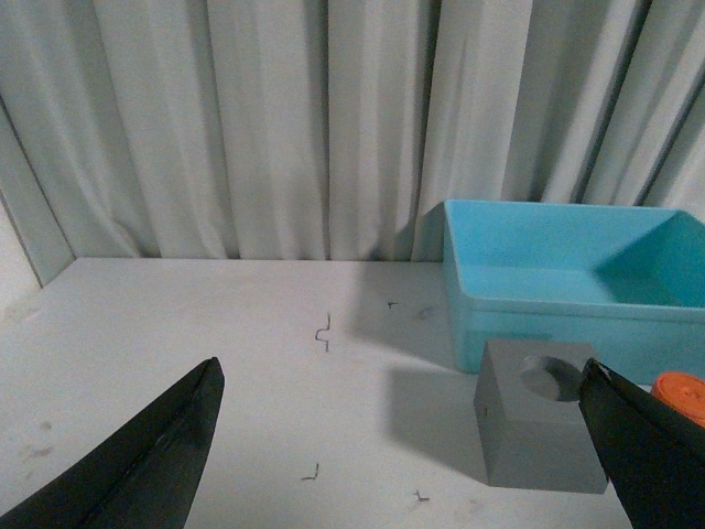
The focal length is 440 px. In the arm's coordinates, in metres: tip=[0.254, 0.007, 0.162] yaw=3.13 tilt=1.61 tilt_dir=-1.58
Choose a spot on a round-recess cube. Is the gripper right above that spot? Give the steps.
Round-recess cube: pixel (539, 427)
Going straight down, the gripper lands: below the picture
Error right in the picture ≈ 0.129 m
Error up in the picture ≈ 0.145 m
Picture right, in the arm's axes = (cos(yaw), sin(yaw)) = (cos(3.13), sin(3.13)) = (-1.000, 0.012)
Picture up, in the arm's axes = (-sin(yaw), cos(yaw)) = (-0.012, -1.000)
Move = error right × picture right + error up × picture up = 0.129 × (-1.000, 0.012) + 0.145 × (-0.012, -1.000) = (-0.131, -0.143) m
Target = tip + move = (0.254, 0.007) + (-0.131, -0.143) = (0.123, -0.136) m
Distance to move = √((-0.131)² + (-0.143)²) = 0.194 m
Lined up (within 0.02 m)? 0.194 ≥ 0.02, so no
